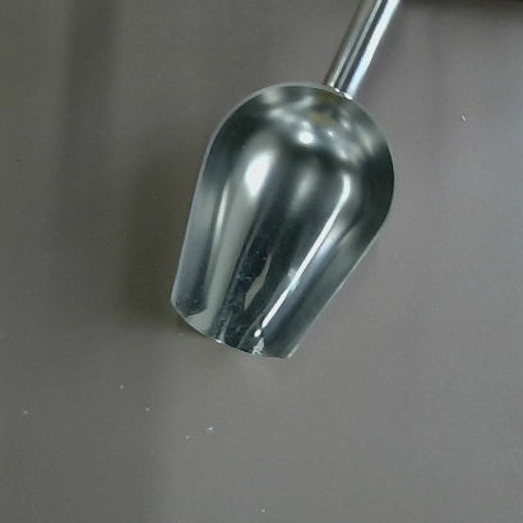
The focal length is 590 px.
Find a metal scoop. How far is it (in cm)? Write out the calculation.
Position in the image: (296, 186)
Edges: (258, 93), (392, 167)
Size in the image = √((392 - 258)² + (167 - 93)²) = 153 px
True size ≈ 7.8 cm
Distance from the camera = focal length × true size / size in the image = 590 × 7.8 / 153 = 30.1 cm
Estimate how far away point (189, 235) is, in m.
0.31
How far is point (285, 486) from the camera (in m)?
0.33
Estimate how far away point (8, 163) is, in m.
0.33
